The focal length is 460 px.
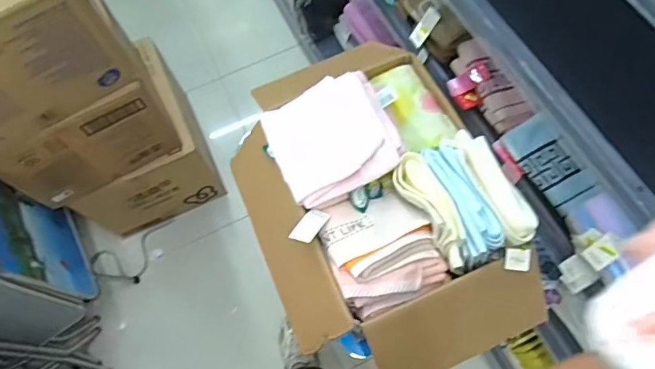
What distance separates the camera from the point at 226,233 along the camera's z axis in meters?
1.58

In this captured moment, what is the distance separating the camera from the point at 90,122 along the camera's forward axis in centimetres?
110.7

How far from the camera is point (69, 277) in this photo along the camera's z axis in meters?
1.20

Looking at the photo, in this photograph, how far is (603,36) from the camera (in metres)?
0.57

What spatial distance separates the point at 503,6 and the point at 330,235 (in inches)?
17.77

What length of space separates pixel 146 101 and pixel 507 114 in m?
0.85

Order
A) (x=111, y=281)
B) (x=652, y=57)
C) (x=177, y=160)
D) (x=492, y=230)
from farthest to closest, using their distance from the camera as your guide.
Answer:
(x=111, y=281), (x=177, y=160), (x=492, y=230), (x=652, y=57)

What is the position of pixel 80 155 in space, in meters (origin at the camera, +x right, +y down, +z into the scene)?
(-0.619, -0.073, 1.173)

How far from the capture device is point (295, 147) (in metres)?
0.77

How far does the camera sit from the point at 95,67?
3.321 ft

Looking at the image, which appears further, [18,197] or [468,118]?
[18,197]

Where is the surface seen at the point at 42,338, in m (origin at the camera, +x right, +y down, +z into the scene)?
(-0.725, 0.391, 1.196)

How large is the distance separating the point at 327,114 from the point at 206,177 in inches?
34.28

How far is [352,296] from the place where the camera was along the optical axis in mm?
683

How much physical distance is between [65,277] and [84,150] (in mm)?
323

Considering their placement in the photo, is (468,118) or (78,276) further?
(78,276)

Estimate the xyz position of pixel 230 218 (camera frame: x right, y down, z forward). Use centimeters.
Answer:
(-34.4, 12.1, 165.8)

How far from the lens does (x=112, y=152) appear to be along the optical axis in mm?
1230

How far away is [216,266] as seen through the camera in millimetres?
1516

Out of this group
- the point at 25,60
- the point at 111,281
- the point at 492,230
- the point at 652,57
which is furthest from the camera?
the point at 111,281

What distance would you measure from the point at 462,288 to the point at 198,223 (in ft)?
3.77

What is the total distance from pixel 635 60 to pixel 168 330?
1415 mm

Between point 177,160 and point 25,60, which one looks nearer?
point 25,60
